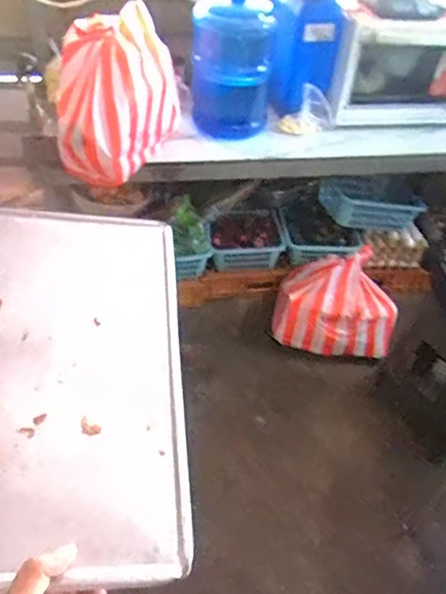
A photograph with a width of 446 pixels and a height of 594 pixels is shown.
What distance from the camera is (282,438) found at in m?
1.612

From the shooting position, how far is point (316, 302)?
1.807 metres

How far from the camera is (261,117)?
1.736 meters

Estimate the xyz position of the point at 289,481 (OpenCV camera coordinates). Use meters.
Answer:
(0.208, 0.573, 1.547)

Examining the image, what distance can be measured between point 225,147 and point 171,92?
302 mm

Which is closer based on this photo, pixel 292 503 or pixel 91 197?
pixel 292 503

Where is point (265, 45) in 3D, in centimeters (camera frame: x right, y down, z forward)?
(13.0, -77.2, 154.1)

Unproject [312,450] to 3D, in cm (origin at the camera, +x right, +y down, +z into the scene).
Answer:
(28.9, 49.6, 160.9)

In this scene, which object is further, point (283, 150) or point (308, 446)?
point (283, 150)

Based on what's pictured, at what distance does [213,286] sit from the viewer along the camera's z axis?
200.2cm

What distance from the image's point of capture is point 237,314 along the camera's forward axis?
6.582 feet

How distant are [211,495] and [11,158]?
1.684 m

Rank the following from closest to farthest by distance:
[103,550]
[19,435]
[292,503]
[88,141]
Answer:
[103,550] → [19,435] → [88,141] → [292,503]

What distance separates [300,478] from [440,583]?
479 mm

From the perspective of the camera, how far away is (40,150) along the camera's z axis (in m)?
1.431

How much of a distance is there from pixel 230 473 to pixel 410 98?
1575 mm

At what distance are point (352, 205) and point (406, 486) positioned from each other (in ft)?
3.447

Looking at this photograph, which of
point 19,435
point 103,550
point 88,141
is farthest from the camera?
point 88,141

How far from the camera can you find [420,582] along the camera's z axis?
1427 mm

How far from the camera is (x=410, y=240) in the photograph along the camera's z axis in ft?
6.993

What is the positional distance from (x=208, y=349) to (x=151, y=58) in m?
1.057

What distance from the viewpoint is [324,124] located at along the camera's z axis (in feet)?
5.898

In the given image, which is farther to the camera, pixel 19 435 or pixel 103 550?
pixel 19 435
